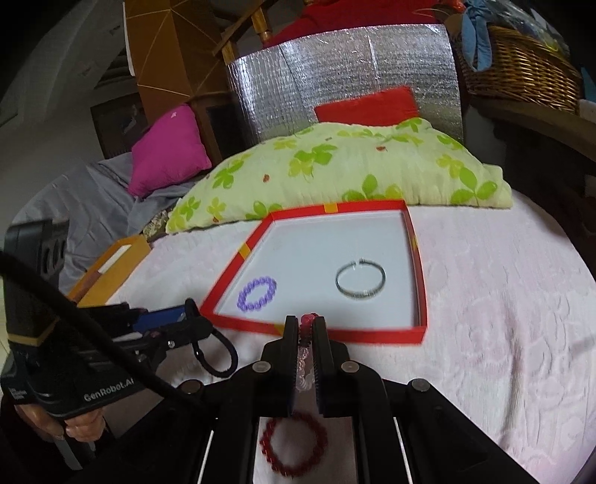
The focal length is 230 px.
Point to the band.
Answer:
(218, 354)

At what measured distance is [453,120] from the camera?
633 millimetres

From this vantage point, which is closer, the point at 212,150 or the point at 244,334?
the point at 244,334

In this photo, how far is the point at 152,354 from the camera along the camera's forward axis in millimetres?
109

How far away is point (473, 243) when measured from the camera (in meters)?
0.287

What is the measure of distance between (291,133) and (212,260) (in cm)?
80.9

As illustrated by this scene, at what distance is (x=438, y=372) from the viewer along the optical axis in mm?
168

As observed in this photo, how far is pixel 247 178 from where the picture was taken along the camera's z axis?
0.504 meters

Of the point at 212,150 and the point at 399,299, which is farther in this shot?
the point at 212,150

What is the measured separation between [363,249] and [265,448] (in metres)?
0.283

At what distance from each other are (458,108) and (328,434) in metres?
1.053

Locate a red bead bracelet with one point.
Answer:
(294, 445)

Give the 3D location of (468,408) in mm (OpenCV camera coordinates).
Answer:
(147, 129, 129)

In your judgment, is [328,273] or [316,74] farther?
[316,74]

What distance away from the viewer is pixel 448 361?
174mm

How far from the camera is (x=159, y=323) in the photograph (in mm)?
158

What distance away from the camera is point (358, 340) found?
0.694 feet

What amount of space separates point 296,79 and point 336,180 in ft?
2.380

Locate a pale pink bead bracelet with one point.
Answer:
(301, 363)

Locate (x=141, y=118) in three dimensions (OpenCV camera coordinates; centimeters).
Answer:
(-305.6, -274.3, 291.5)
